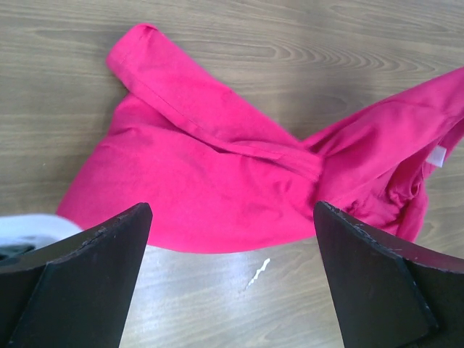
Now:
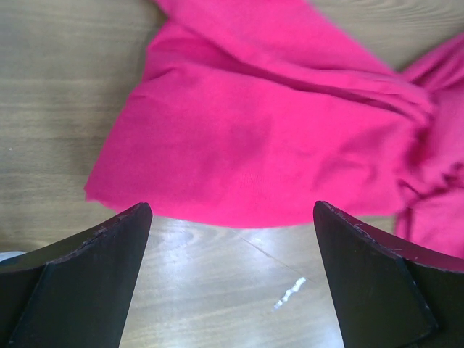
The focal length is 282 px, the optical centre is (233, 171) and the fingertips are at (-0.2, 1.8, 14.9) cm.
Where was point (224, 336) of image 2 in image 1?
[210, 312]
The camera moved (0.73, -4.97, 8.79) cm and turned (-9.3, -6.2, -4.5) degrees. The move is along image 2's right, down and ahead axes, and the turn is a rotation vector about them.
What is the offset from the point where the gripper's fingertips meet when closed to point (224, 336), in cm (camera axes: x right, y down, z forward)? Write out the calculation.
Same point in image 1: (210, 312)
Lens distortion: small
With the camera's turn undone = (210, 312) rotated by (9.3, 6.2, 4.5) degrees = (233, 257)
Shift in y = 257 − 336 = -79 px
Pixels from centre = 257 − 171 = 86 px
Depth = (focal length × move down − pixels from centre × move ahead) / shift = (282 × (-4.97) − 86 × 8.79) / (-79) = (-1401.54 − 755.94) / (-79) = -2157.48 / (-79) = 27.3 cm
Right of the camera ≈ -0.9 cm
Down from the camera ≈ 16.3 cm
Offset = (right, down, depth) − fingertips = (-0.9, 16.3, 27.3) − (-0.2, 1.8, 14.9) = (-0.7, 14.5, 12.4) cm
Would closing now pinch that exact spot? no
